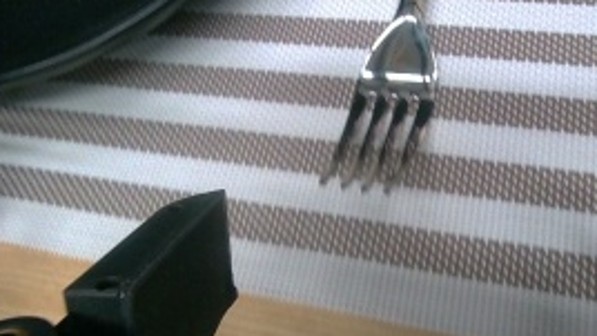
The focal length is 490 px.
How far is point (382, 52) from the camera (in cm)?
15.3
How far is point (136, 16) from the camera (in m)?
0.140
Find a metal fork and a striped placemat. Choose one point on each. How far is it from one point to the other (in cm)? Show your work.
Metal fork: pixel (397, 83), depth ≈ 14.8 cm
Striped placemat: pixel (203, 112), depth ≈ 15.8 cm
Gap in the image plane ≈ 6.3 cm
Depth gap = 15.8 - 14.8 = 1.0 cm
Distance = √(gap in the image plane² + depth gap²) = √(6.3² + 1.0²) = 6.4 cm
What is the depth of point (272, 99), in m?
0.156
